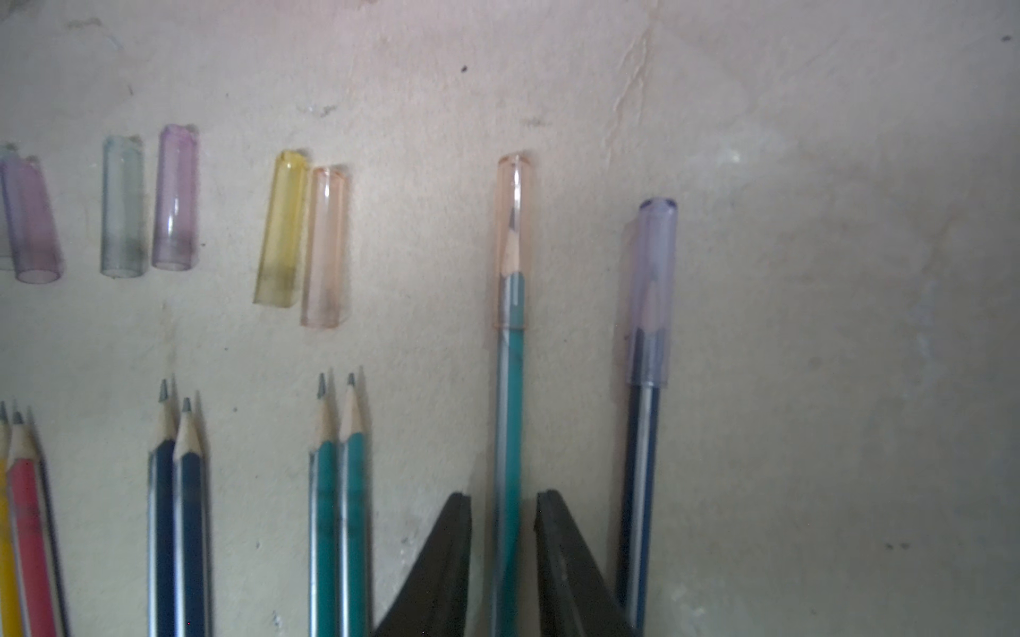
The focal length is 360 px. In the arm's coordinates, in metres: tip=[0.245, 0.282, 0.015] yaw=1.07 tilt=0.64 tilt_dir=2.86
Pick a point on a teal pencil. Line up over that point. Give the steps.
Teal pencil: at (508, 414)
Spot straight below the gripper: (507, 516)
Error right in the image ~ 0.000 m
Error up in the image ~ 0.025 m
Image right, in the arm's axes = (cos(yaw), sin(yaw)) = (cos(1.07), sin(1.07)) = (0.480, 0.877)
Image up, in the arm's axes = (-sin(yaw), cos(yaw)) = (-0.877, 0.480)
Move = error right * image right + error up * image up = 0.000 * (0.480, 0.877) + 0.025 * (-0.877, 0.480) = (-0.022, 0.012) m
New position = tip + move = (0.245, 0.282) + (-0.022, 0.012) = (0.223, 0.294) m
Distance to move = sqrt((-0.022)**2 + 0.012**2) = 0.025 m
Lined up to begin with (within 0.02 m)? 0.025 >= 0.02, so no
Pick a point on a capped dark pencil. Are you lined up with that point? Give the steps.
Capped dark pencil: at (640, 469)
Spot straight below the gripper: (507, 516)
Error right in the image ~ 0.036 m
Error up in the image ~ 0.013 m
Image right, in the arm's axes = (cos(yaw), sin(yaw)) = (cos(1.07), sin(1.07)) = (0.480, 0.877)
Image up, in the arm's axes = (-sin(yaw), cos(yaw)) = (-0.877, 0.480)
Move = error right * image right + error up * image up = 0.036 * (0.480, 0.877) + 0.013 * (-0.877, 0.480) = (0.006, 0.038) m
New position = tip + move = (0.245, 0.282) + (0.006, 0.038) = (0.251, 0.320) m
Distance to move = sqrt(0.006**2 + 0.038**2) = 0.038 m
Lined up (within 0.02 m)? 0.038 >= 0.02, so no
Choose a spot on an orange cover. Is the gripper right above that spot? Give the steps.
Orange cover: at (513, 237)
Spot straight below the gripper: (507, 516)
Error right in the image ~ 0.001 m
Error up in the image ~ 0.075 m
Image right, in the arm's axes = (cos(yaw), sin(yaw)) = (cos(1.07), sin(1.07)) = (0.480, 0.877)
Image up, in the arm's axes = (-sin(yaw), cos(yaw)) = (-0.877, 0.480)
Move = error right * image right + error up * image up = 0.001 * (0.480, 0.877) + 0.075 * (-0.877, 0.480) = (-0.065, 0.037) m
New position = tip + move = (0.245, 0.282) + (-0.065, 0.037) = (0.180, 0.319) m
Distance to move = sqrt((-0.065)**2 + 0.037**2) = 0.075 m
Lined up (within 0.02 m)? 0.075 >= 0.02, so no
